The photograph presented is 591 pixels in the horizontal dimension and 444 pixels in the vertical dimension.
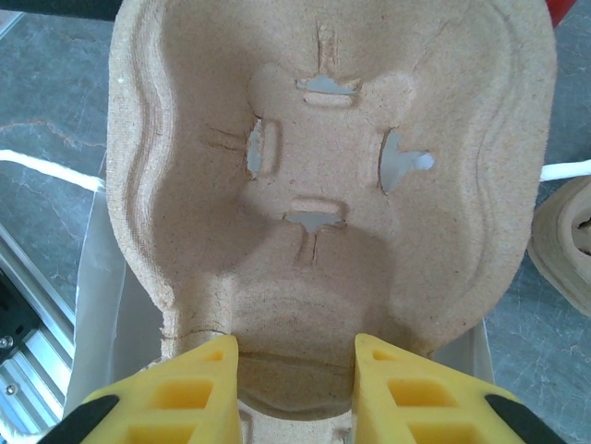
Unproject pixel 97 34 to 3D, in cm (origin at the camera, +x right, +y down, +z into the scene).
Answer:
(-25.4, -23.2, 45.0)

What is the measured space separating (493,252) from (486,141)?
0.086 feet

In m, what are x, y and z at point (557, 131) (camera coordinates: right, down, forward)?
(0.254, -0.086, 0.351)

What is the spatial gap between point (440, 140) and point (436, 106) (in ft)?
0.036

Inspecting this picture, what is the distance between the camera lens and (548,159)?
13.71 inches

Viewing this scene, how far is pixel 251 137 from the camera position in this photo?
0.124 m

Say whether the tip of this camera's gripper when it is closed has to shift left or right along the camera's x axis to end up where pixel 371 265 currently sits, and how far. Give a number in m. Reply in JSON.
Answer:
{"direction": "right", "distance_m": 0.021}

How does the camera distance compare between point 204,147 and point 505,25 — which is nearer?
point 505,25

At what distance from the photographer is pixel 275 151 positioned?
12.5 cm

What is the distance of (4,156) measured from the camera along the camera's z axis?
43.7cm

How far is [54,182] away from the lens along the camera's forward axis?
421mm

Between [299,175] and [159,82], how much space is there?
55mm

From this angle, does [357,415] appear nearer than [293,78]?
Yes

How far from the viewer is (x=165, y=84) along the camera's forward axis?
0.089m

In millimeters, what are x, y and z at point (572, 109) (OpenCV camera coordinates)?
(269, -108, 353)

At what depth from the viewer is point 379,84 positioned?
117mm

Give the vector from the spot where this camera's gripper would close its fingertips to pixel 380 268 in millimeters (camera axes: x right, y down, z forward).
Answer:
(24, -20, 14)

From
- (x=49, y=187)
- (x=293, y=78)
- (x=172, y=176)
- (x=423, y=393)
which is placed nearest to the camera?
(x=423, y=393)

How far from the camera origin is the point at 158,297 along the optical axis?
0.093 metres

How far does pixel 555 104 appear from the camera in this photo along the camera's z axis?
35.6 centimetres

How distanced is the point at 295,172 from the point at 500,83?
0.066 meters

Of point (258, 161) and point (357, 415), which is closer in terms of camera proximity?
point (357, 415)

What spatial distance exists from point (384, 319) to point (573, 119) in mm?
375

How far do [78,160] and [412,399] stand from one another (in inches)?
18.15

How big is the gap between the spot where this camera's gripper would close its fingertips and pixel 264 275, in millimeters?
23

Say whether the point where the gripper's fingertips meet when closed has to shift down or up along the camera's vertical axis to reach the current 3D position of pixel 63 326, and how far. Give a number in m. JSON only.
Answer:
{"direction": "down", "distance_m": 0.082}

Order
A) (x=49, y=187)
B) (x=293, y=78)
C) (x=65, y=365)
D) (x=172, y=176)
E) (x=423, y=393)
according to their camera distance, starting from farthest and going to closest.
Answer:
(x=49, y=187)
(x=65, y=365)
(x=293, y=78)
(x=172, y=176)
(x=423, y=393)
